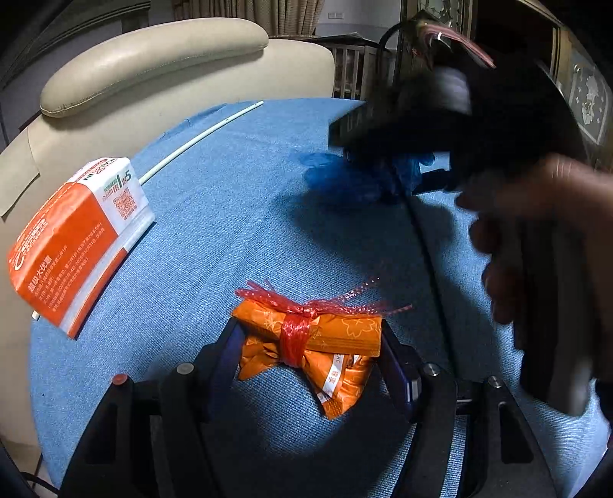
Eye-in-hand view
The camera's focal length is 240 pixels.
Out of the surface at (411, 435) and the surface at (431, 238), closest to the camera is the surface at (411, 435).
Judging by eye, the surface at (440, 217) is 19.7 cm from the camera.
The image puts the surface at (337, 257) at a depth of 16.4 cm.
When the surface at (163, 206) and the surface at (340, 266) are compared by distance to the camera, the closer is the surface at (340, 266).
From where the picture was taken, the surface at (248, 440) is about 9.0 cm away.
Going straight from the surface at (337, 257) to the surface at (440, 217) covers 11.9 cm.
